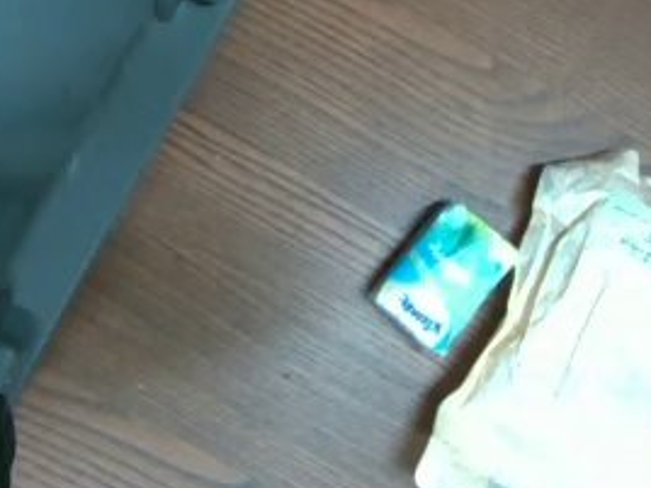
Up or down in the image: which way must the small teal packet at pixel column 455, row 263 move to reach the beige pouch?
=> down
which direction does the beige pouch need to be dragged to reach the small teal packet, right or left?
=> left
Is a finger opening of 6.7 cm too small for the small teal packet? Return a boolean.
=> false
